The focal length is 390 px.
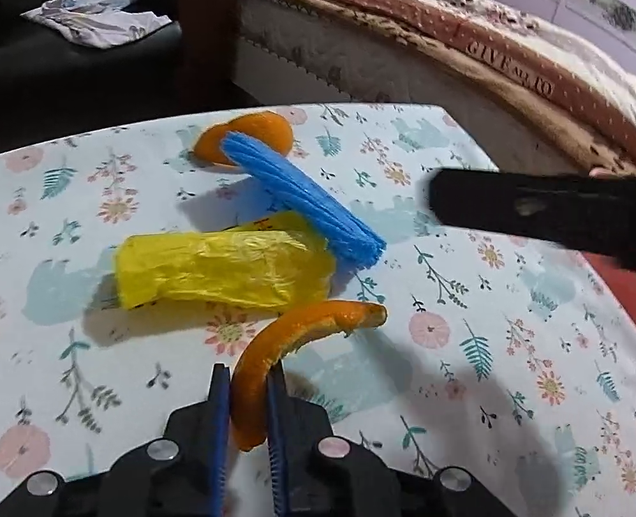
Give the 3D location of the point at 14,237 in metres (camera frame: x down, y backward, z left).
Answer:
(-0.013, -0.155, 0.151)

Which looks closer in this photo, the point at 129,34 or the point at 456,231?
the point at 456,231

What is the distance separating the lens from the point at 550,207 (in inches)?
3.68

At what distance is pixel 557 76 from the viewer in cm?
54.3

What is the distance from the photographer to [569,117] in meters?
0.550

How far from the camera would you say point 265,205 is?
0.697 feet

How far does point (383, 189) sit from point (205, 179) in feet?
0.367

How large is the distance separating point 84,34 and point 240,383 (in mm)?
1038

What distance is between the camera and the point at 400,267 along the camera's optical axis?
207 millimetres

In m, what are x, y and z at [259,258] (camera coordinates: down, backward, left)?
(0.000, -0.158, 0.023)

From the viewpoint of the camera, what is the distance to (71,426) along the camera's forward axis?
0.110 metres

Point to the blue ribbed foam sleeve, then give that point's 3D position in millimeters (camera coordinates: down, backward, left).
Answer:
(303, 194), at (-28, -173, 6)

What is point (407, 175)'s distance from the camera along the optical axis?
27.3 centimetres

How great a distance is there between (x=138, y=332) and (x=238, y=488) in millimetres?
73

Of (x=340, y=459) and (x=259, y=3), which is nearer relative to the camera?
(x=340, y=459)

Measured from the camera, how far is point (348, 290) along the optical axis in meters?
0.186

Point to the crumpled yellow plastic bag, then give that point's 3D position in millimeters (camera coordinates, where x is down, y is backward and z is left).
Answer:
(219, 270), at (5, -151, 39)

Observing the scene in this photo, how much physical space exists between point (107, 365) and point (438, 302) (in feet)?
0.517

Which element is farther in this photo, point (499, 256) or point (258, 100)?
point (258, 100)
